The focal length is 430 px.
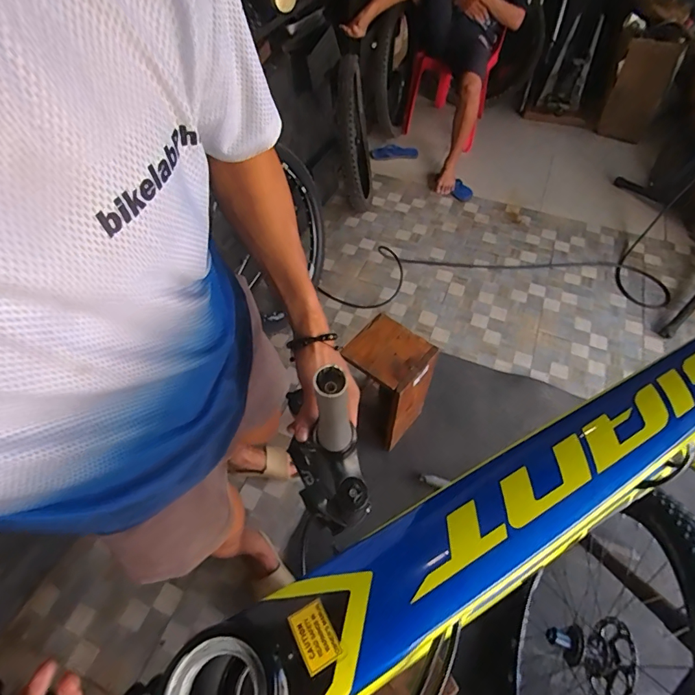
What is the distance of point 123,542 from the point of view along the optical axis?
0.52m

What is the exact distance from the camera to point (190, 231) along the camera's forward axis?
1.026 ft

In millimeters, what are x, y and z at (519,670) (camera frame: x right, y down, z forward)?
(419, 786, 1041)

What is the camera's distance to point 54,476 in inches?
11.34

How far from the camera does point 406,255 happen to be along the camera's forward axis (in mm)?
2102

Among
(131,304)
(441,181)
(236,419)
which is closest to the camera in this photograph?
(131,304)

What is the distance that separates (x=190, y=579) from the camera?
1283mm

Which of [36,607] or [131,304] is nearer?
[131,304]

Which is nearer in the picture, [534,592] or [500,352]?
[534,592]

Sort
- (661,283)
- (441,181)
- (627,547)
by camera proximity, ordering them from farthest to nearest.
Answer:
(441,181), (661,283), (627,547)

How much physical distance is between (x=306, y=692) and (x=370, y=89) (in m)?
2.69

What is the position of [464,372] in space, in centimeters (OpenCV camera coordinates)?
(46.5, 9.9, 170.2)

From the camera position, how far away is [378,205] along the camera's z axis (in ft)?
7.62

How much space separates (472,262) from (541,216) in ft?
1.87

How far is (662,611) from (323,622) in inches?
35.57

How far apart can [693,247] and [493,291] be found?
112.5cm

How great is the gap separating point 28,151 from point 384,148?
2.77m

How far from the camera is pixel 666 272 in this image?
2043mm

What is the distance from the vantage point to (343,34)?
6.348 ft

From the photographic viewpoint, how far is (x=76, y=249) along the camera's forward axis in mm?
219

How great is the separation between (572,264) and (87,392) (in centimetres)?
226.8

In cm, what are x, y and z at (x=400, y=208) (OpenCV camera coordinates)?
(28.5, -75.0, 230.9)

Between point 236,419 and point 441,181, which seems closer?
point 236,419
